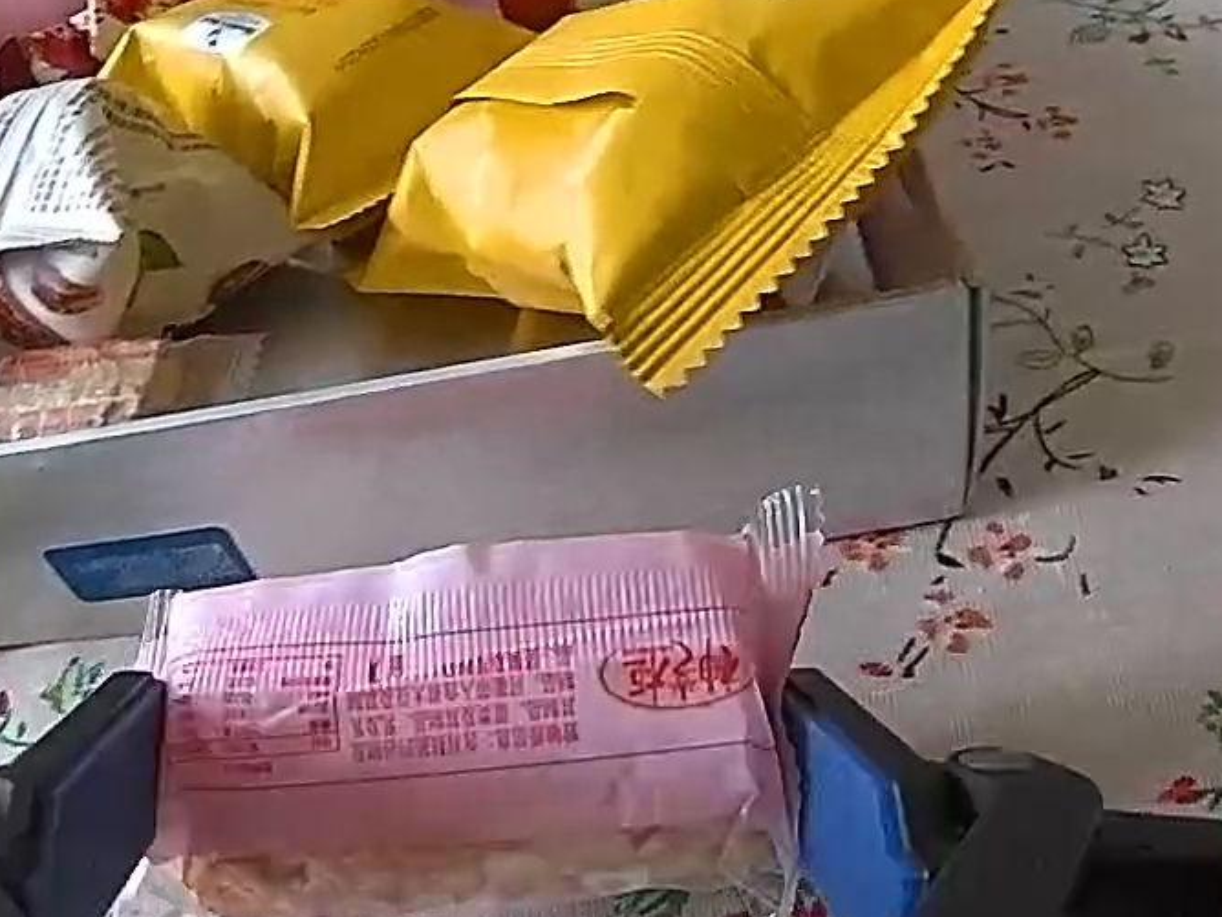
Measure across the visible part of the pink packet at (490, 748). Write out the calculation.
Physical span ≈ 3.5 cm
Endpoints: (471, 548), (505, 903)
Apparent span = √((505 - 471)² + (903 - 548)²) = 357 px
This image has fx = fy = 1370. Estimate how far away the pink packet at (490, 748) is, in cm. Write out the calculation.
Depth = focal length × physical span / apparent span = 1370 × 3.5 / 357 = 13.4 cm
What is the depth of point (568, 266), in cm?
17.5
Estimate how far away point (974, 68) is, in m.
0.28
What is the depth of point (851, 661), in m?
0.18
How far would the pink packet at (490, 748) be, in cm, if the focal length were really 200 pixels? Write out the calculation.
Depth = focal length × physical span / apparent span = 200 × 3.5 / 357 = 2.0 cm
